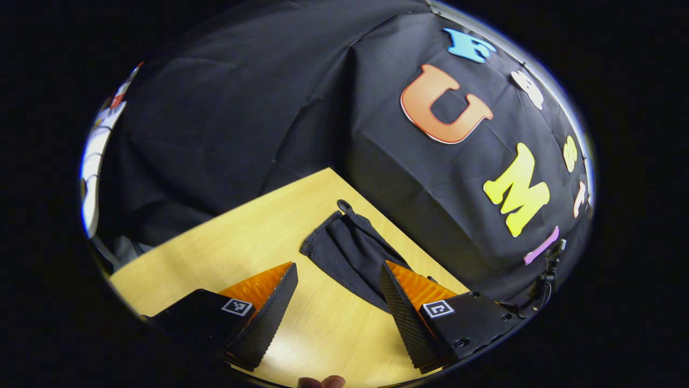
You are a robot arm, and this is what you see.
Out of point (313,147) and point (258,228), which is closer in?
Point (258,228)
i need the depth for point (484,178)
0.441 meters
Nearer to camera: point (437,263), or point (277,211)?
Point (277,211)
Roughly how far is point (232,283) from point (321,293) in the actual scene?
0.134 meters
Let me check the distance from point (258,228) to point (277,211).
0.064 meters
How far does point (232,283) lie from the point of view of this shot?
0.158 meters
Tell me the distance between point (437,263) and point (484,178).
0.424 meters
